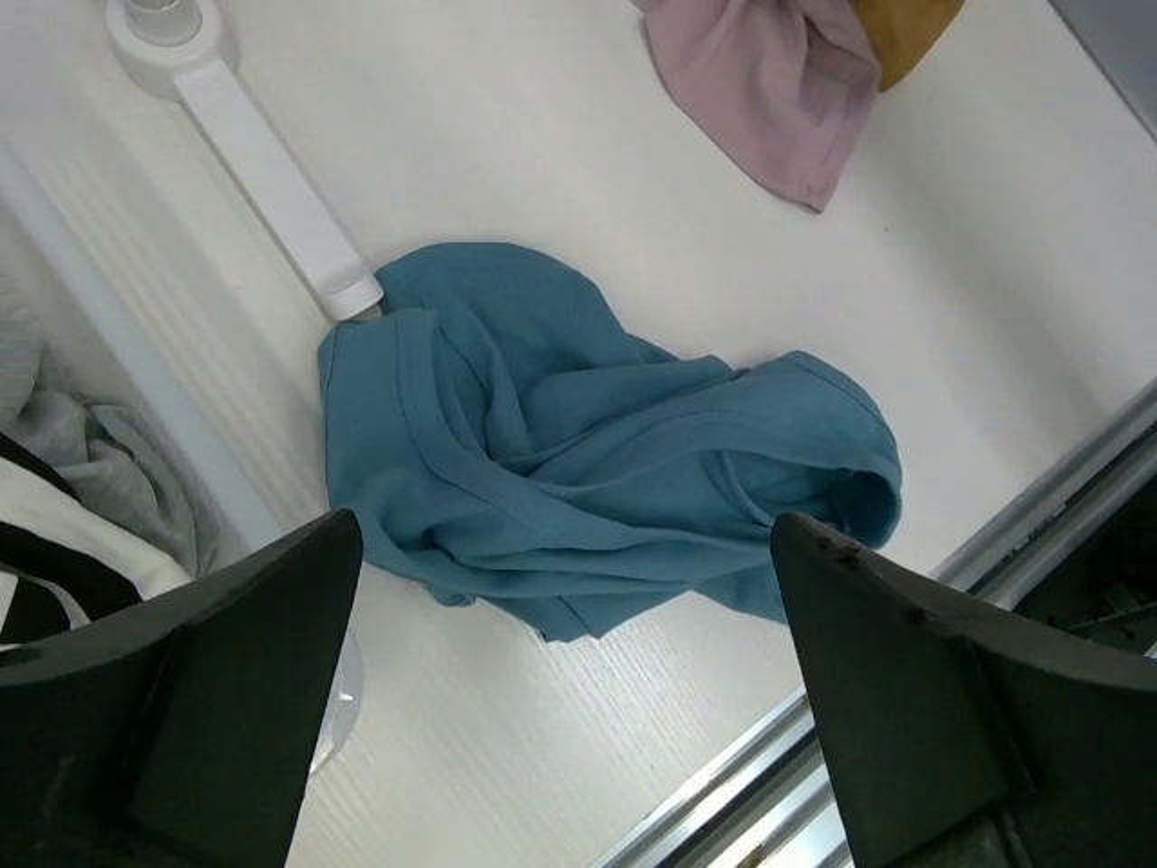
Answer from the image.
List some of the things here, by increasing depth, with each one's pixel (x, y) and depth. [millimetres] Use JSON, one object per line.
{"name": "clear plastic bin", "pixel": [214, 460], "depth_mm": 257}
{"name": "black and white cloth", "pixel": [64, 566], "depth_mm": 261}
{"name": "gray cloth", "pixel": [107, 452], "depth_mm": 285}
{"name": "blue cloth", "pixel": [498, 436], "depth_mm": 362}
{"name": "white plastic bracket", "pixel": [185, 53], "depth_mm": 365}
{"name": "pink cloth", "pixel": [787, 89], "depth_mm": 440}

